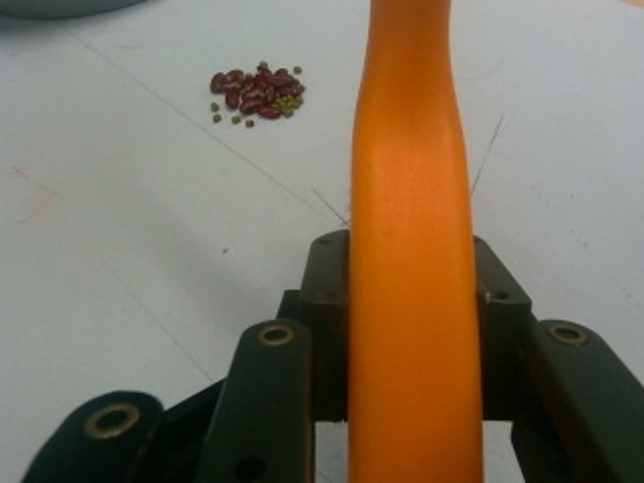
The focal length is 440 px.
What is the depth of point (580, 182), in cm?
23.5
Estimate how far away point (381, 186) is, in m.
0.08
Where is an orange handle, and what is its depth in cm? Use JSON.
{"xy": [413, 411], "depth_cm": 7.1}
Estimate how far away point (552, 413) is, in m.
0.06
